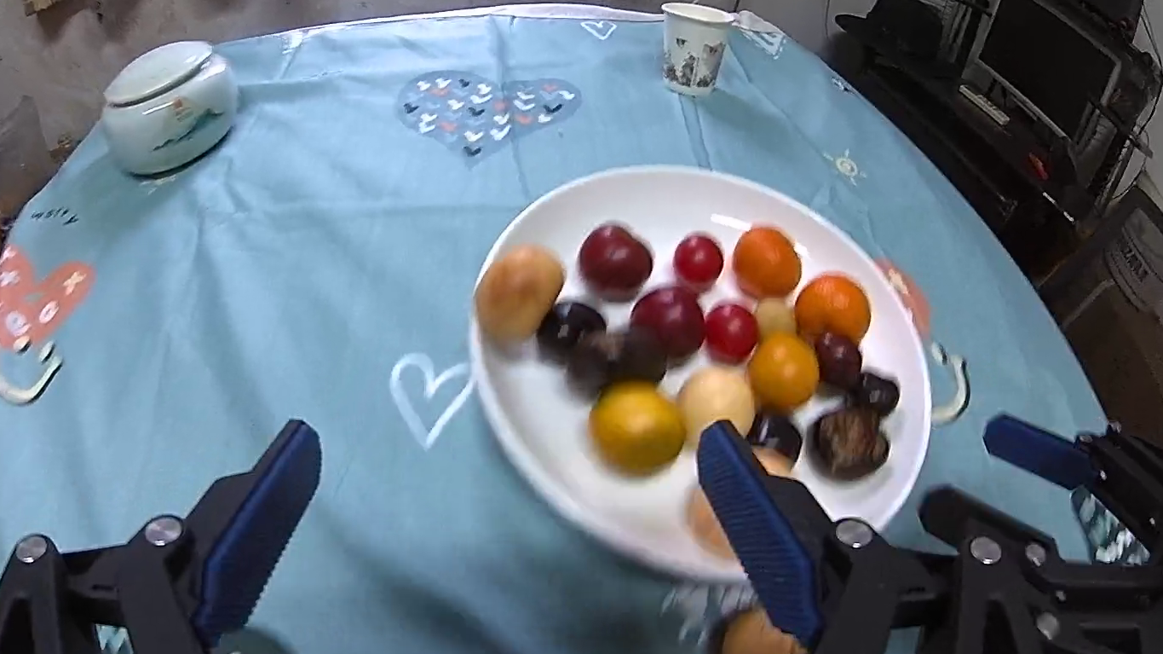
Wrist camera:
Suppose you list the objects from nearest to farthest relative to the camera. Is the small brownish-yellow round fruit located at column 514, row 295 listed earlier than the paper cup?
yes
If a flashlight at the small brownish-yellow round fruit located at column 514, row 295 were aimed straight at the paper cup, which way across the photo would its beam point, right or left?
right
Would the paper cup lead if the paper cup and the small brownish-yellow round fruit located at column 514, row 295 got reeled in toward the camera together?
no
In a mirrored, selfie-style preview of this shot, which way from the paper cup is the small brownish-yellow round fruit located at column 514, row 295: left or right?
right
